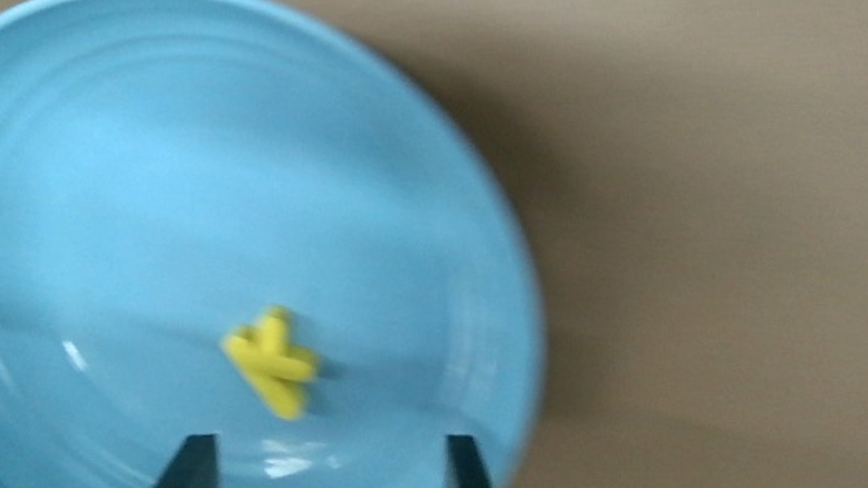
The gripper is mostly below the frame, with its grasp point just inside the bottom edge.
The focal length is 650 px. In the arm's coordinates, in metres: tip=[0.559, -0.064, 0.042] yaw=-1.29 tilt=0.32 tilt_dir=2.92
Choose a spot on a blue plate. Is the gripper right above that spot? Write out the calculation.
Blue plate: at (135, 165)
Where the gripper would land: (357, 376)
Offset right in the image ≈ -0.065 m
Offset up in the image ≈ 0.066 m
Image right, in the arm's axes = (cos(yaw), sin(yaw)) = (cos(-1.29), sin(-1.29)) = (0.277, -0.961)
Image up, in the arm's axes = (-sin(yaw), cos(yaw)) = (0.961, 0.277)
Move = offset right × image right + offset up × image up = -0.065 × (0.277, -0.961) + 0.066 × (0.961, 0.277) = (0.045, 0.081) m
Goal = tip + move = (0.559, -0.064) + (0.045, 0.081) = (0.604, 0.017) m
Distance to move = √(0.045² + 0.081²) = 0.093 m
Lined up (within 0.02 m)? 0.093 ≥ 0.02, so no
